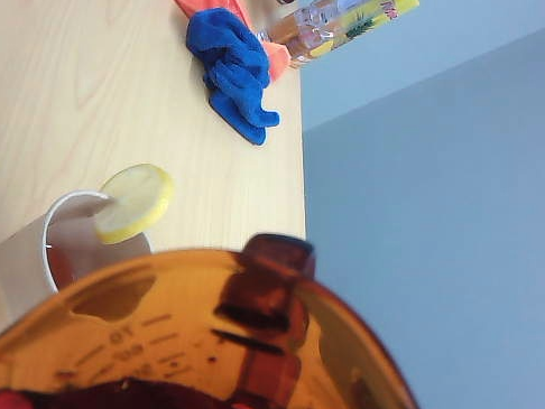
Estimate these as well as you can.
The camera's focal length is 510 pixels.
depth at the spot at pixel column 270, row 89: 78.2 cm.
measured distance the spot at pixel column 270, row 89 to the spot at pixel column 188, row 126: 26.4 cm.
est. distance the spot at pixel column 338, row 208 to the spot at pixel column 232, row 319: 214.8 cm.
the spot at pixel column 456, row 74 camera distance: 226.2 cm.
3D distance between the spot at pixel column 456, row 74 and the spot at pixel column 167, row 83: 200.4 cm.
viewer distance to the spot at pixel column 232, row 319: 8.0 cm.
